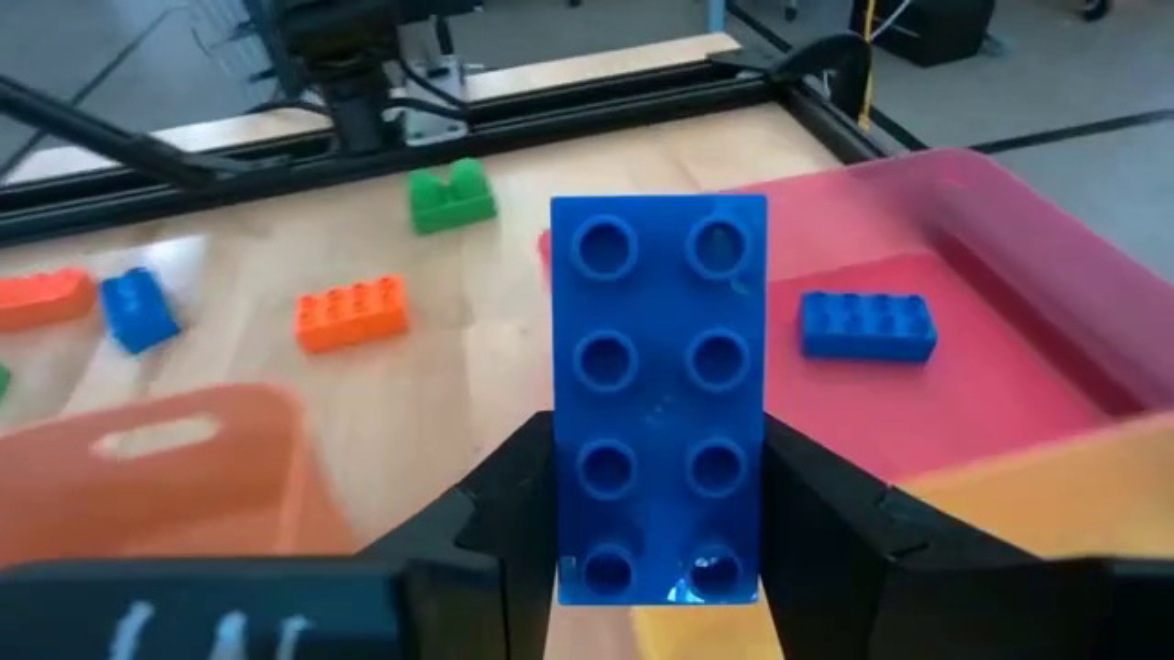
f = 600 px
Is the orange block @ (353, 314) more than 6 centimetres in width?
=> no
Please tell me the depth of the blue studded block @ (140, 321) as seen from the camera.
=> 36.8 centimetres or so.
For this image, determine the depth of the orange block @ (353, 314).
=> About 35.1 centimetres from the camera.
